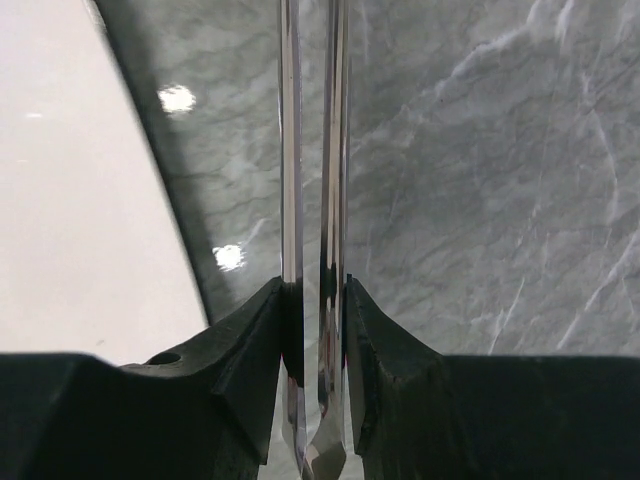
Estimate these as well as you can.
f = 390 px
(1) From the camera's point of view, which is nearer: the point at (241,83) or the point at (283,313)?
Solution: the point at (283,313)
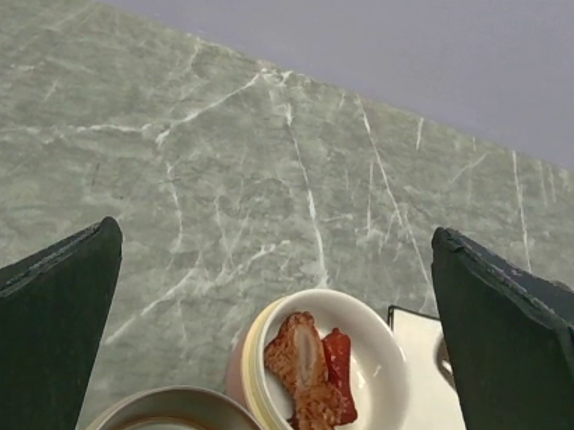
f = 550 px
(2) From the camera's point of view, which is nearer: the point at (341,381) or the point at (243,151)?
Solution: the point at (341,381)
